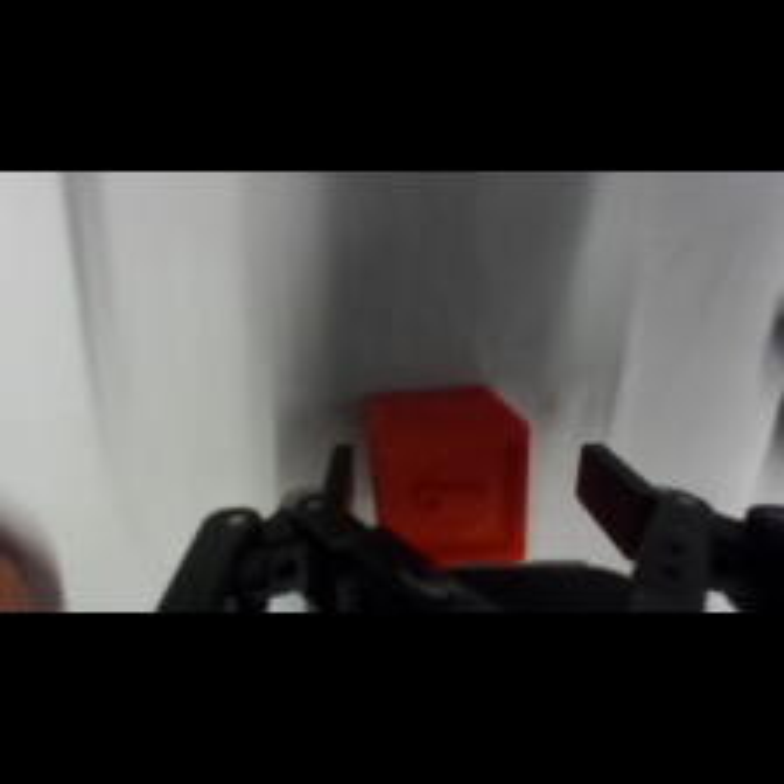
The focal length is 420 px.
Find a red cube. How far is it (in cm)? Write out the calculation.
Position in the image: (449, 467)
Opposite edges: (376, 477), (526, 477)
Span in the image = 526 − 376 = 150 px
Actual span ≈ 5.4 cm
Depth = focal length × actual span ÷ span in the image = 420 × 5.4 ÷ 150 = 15.1 cm
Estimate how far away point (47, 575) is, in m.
0.210
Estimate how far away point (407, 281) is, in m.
0.178
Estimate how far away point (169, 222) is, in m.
0.166
